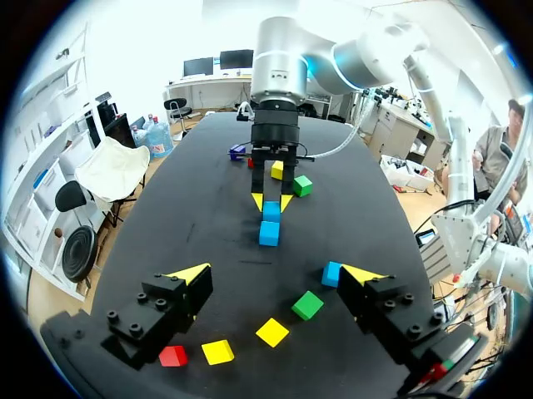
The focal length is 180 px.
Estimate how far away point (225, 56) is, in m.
1.992
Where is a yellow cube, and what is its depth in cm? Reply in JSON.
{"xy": [272, 332], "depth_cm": 17.8}
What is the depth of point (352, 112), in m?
2.382
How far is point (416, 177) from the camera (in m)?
1.556
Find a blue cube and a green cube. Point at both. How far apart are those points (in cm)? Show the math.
Blue cube: at (269, 232), depth ≈ 28.1 cm
Green cube: at (308, 305), depth ≈ 20.5 cm
Gap in the image plane ≈ 10.6 cm
Depth gap = 28.1 - 20.5 = 7.6 cm
Straight-line distance = sqrt(gap in the image plane^2 + depth gap^2) = sqrt(10.6^2 + 7.6^2) = 13.0 cm
